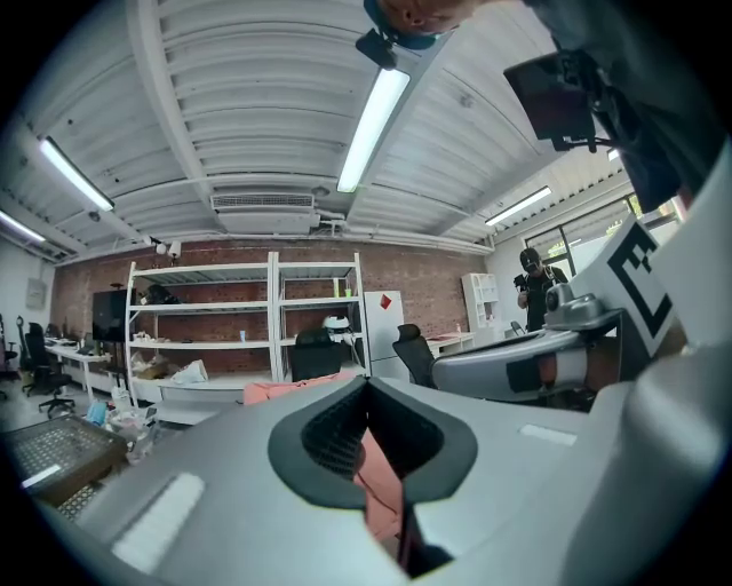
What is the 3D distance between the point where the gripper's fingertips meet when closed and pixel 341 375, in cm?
99.6

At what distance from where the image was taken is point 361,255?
2915 mm

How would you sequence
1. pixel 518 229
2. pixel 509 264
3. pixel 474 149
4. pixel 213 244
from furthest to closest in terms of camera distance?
1. pixel 509 264
2. pixel 518 229
3. pixel 213 244
4. pixel 474 149

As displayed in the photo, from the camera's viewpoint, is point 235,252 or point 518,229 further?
point 518,229

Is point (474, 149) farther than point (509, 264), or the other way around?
point (509, 264)

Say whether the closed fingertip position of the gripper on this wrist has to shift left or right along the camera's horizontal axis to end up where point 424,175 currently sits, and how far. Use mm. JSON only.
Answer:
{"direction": "right", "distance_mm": 762}

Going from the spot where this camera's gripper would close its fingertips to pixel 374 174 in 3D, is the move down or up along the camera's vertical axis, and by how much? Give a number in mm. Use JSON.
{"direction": "up", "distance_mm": 1381}

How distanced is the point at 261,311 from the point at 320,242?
4.646ft

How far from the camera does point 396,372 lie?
205.5 centimetres

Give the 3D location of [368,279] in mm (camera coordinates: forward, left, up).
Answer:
(2869, -51, 222)

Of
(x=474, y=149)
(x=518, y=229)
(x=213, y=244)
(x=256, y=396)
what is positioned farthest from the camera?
(x=518, y=229)

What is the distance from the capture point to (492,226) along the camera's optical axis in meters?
3.333

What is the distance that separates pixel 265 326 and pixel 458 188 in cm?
343.5

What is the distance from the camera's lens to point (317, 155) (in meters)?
1.516

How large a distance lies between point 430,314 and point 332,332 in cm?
205.8

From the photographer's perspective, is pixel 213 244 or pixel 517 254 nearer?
pixel 213 244

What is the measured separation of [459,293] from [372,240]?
2.276 m

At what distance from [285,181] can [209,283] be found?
5.801 ft

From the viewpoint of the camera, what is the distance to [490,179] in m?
1.904

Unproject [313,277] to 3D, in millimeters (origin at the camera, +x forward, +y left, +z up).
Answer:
(2493, 769, 231)

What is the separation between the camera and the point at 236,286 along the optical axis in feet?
6.994

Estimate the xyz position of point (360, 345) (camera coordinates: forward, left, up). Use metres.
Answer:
(2.034, 0.060, -0.629)

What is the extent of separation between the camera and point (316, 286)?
2540 millimetres

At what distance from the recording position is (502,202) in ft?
7.970

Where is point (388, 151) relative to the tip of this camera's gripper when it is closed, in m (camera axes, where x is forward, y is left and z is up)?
(1.305, -0.213, 1.448)

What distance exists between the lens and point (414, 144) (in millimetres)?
1474

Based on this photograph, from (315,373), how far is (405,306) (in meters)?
2.015
